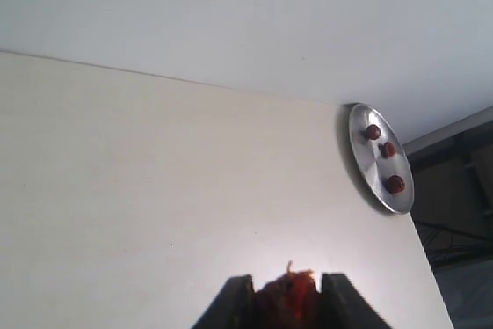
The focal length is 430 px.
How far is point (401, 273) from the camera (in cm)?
67.7
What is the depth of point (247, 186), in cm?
47.0
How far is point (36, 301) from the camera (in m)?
0.275
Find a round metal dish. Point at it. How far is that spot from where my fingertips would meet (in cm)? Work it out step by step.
Where the fingertips would meet: pixel (285, 306), depth ≈ 12.0 cm
Round metal dish: pixel (375, 167), depth ≈ 73.5 cm
Forward = object depth - fingertip depth = 73.5 - 12.0 = 61.5 cm
Right of the fingertips ≈ 16.1 cm
Down from the fingertips ≈ -7.2 cm
Total distance = √(forward² + right² + down²) = √(61.5² + 16.1² + (-7.2)²) = 64.0 cm
